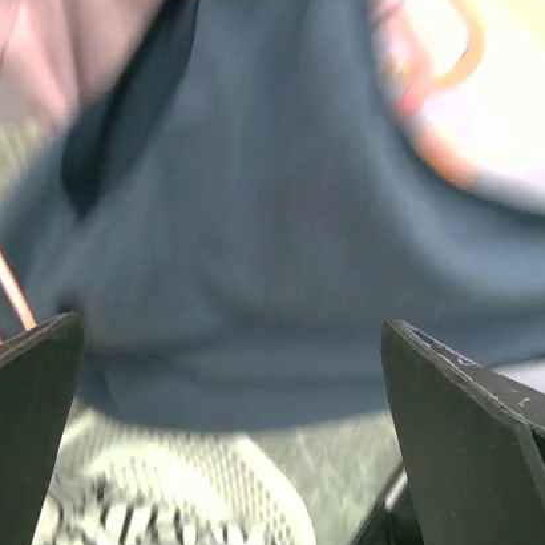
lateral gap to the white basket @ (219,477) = Left by 27 millimetres
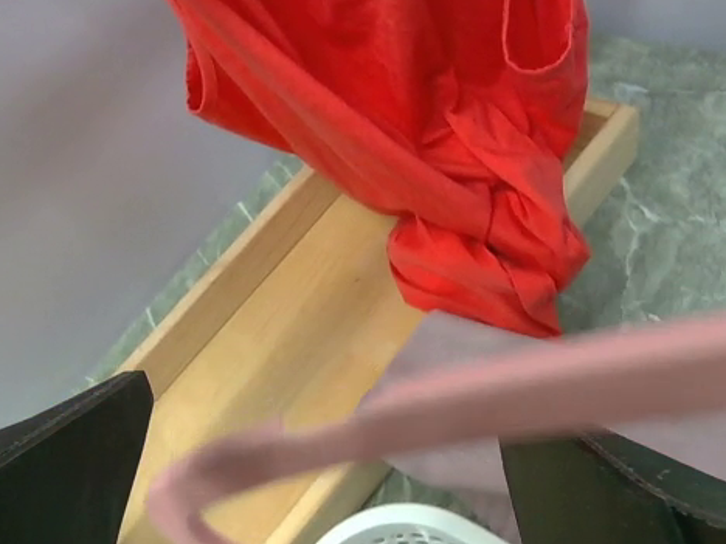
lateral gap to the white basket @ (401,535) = Right by 38 millimetres
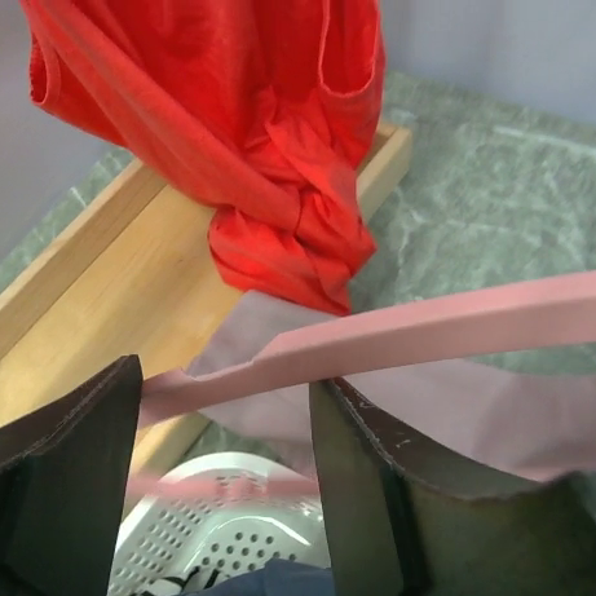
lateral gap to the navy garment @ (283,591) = Right by 27 millimetres
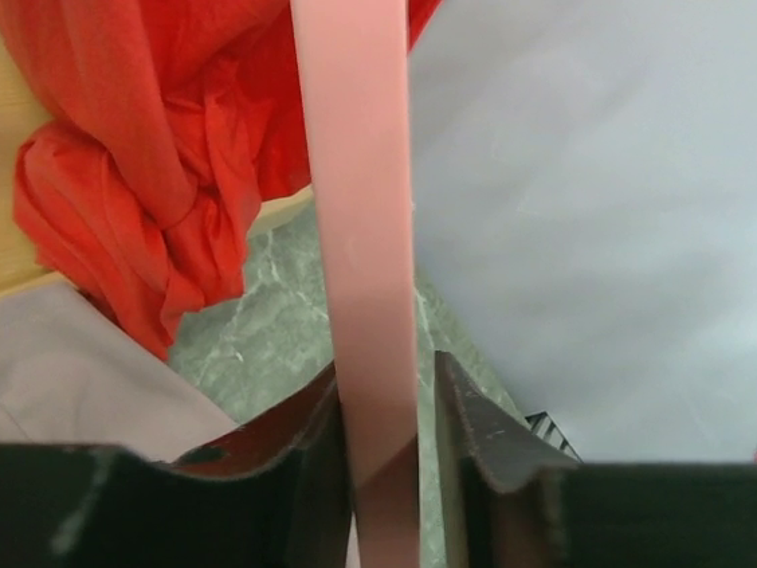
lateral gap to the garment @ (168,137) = Left by 132 millimetres
